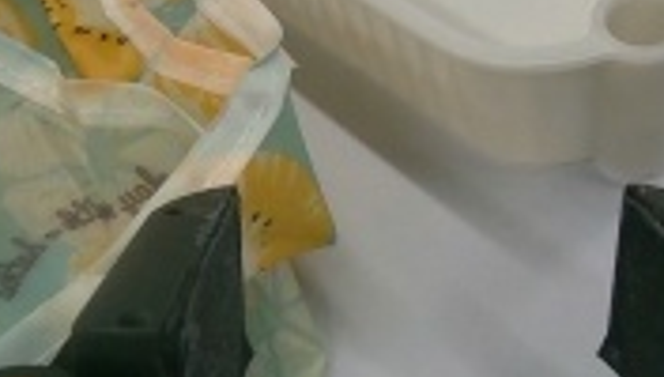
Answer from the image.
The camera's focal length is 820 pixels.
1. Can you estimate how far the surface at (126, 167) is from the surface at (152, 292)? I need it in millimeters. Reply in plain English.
Straight line: 70 millimetres.
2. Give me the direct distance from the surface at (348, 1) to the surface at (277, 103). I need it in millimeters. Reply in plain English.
Close to 55 millimetres.
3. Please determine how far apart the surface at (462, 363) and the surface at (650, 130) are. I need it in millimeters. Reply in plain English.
About 54 millimetres apart.
